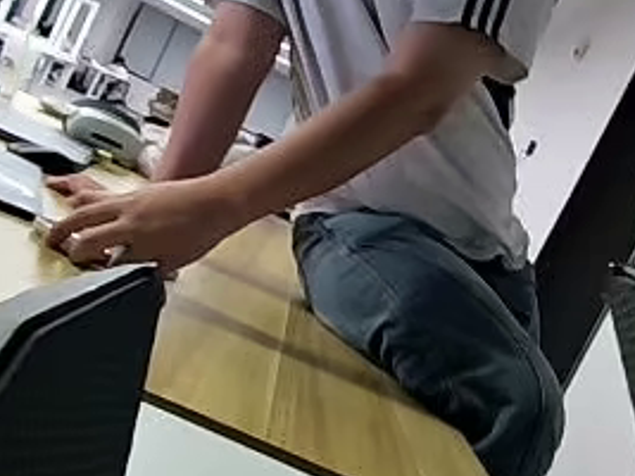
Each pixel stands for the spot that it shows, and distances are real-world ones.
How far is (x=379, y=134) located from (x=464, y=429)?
342 mm

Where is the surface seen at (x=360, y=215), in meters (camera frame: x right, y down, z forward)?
(0.061, -0.032, 1.012)

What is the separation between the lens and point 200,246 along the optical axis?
2.373ft

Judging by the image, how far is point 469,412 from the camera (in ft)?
2.579

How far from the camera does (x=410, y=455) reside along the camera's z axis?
2.083ft

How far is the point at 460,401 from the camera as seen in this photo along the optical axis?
2.599 ft

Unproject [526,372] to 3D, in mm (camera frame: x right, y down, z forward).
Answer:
(240, 155, 807)

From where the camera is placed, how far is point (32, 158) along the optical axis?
45.63 inches

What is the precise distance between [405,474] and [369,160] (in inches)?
14.15

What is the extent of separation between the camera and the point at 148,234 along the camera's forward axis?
27.65 inches

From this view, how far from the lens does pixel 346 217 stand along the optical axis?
101.9cm

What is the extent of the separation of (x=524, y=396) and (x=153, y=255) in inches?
16.70

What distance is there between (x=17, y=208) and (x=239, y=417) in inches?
16.30

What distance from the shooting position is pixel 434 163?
0.965m

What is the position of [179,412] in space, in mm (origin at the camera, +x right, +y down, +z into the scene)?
(-96, 124, 523)

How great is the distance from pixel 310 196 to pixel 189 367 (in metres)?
0.252

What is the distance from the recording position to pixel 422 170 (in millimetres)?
969
